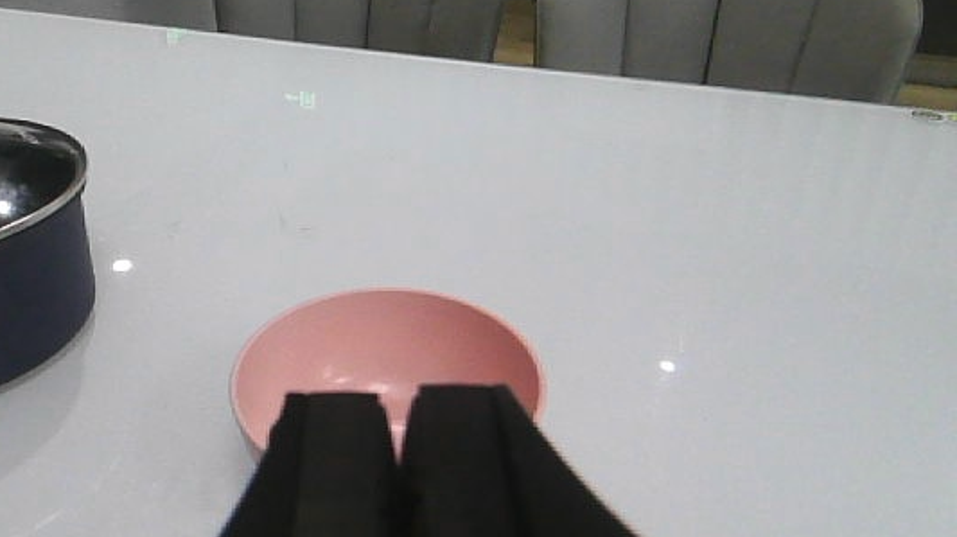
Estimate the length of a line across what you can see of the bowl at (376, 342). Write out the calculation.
Real span ~ 13.5 cm
Opposite edges: (232, 371), (539, 367)
Span in the image = sqrt((539 - 232)**2 + (371 - 367)**2) = 307 px
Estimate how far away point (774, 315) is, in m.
0.527
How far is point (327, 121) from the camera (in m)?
0.790
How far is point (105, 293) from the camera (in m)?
0.542
